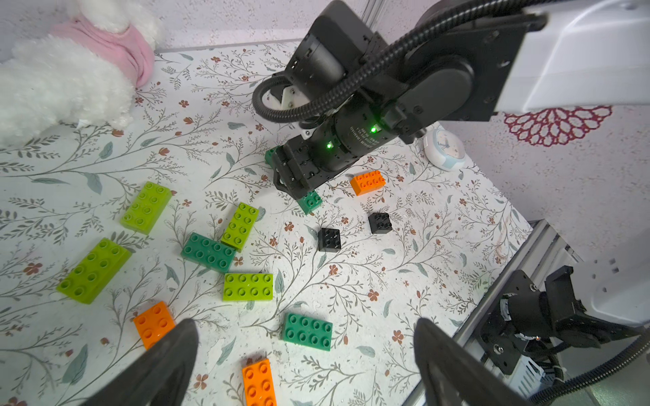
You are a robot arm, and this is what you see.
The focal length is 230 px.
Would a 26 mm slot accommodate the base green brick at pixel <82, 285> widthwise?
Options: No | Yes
No
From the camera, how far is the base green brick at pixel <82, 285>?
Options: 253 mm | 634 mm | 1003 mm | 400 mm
253 mm
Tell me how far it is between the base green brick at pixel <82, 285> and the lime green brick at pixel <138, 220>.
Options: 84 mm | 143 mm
84 mm
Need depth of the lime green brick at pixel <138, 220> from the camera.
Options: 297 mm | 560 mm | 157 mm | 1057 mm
297 mm
